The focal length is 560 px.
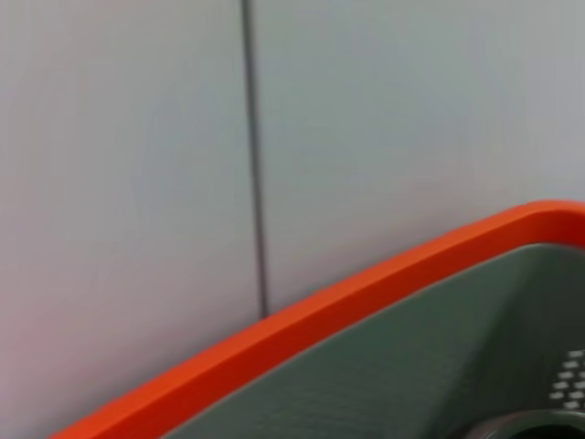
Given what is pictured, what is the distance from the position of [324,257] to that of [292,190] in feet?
0.173

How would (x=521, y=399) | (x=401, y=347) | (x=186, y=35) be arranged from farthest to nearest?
1. (x=521, y=399)
2. (x=401, y=347)
3. (x=186, y=35)

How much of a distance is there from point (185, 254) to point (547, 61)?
0.229 metres

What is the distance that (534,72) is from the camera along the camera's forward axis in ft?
1.042

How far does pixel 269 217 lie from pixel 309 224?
0.083 ft

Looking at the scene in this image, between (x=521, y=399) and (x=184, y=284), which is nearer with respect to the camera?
(x=184, y=284)

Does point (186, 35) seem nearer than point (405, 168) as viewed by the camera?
Yes

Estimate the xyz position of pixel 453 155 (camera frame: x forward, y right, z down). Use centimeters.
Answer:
(31.6, 9.5, -3.7)

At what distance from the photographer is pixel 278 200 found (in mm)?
266

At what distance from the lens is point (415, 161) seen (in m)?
0.301

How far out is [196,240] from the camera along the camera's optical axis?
256 millimetres

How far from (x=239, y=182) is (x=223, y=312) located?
0.248 ft

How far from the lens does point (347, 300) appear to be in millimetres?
260

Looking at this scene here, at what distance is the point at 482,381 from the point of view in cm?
37.8

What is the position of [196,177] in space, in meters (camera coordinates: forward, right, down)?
(0.240, -0.039, -0.018)

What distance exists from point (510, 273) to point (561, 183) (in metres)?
0.104

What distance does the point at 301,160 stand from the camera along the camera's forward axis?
26.1 centimetres

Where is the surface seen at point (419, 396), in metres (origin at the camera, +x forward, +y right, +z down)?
(0.348, 0.083, 0.109)

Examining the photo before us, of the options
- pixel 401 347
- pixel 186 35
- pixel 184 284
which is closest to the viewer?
pixel 186 35

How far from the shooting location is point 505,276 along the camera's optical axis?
12.96 inches

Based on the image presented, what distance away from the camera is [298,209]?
0.275m

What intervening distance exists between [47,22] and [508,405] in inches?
13.83
